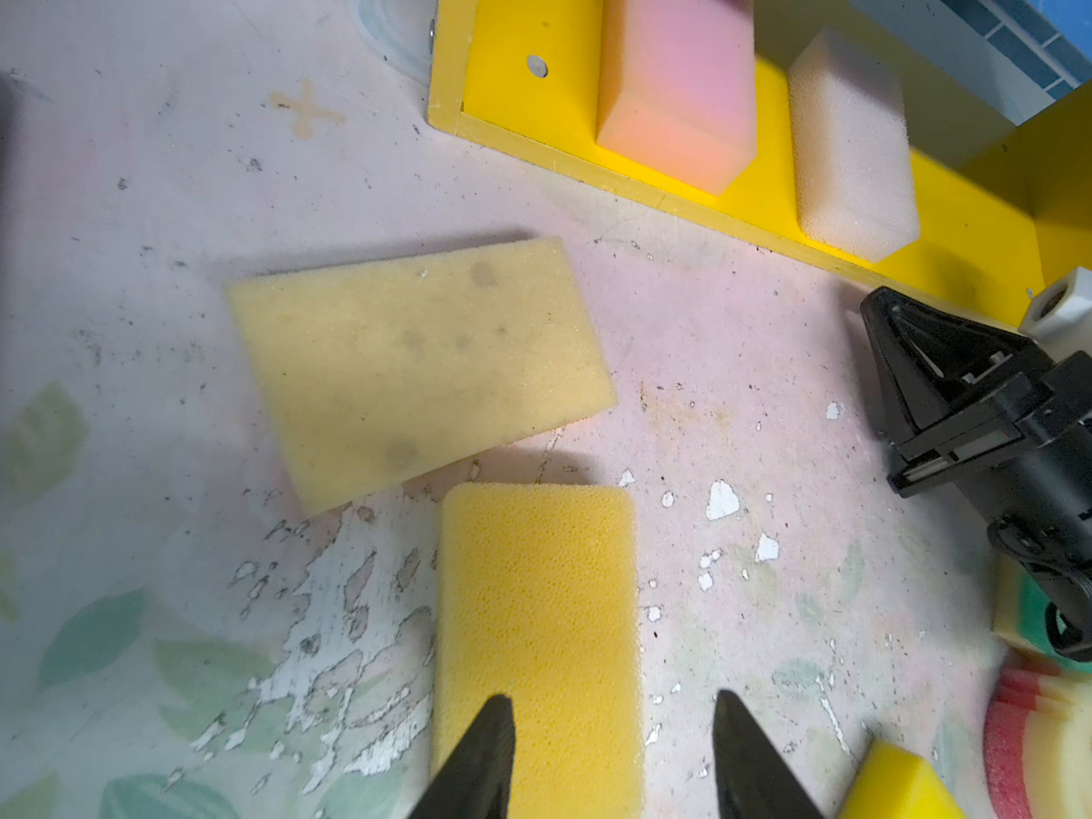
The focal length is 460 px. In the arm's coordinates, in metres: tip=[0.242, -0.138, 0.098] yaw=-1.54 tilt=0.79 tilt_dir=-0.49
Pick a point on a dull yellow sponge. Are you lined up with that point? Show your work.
Dull yellow sponge: at (537, 638)
Going straight down, the gripper lands at: (514, 651)
Offset right in the image ≈ 0.008 m
Offset up in the image ≈ 0.004 m
Image right, in the arm's axes = (cos(yaw), sin(yaw)) = (cos(-1.54), sin(-1.54)) = (0.031, -1.000)
Image up, in the arm's axes = (-sin(yaw), cos(yaw)) = (1.000, 0.031)
Move = offset right × image right + offset up × image up = 0.008 × (0.031, -1.000) + 0.004 × (1.000, 0.031) = (0.004, -0.008) m
Target = tip + move = (0.242, -0.138) + (0.004, -0.008) = (0.246, -0.146) m
Distance to move = √(0.004² + (-0.008)²) = 0.009 m
Lined up (within 0.02 m)? 0.009 < 0.02, so yes
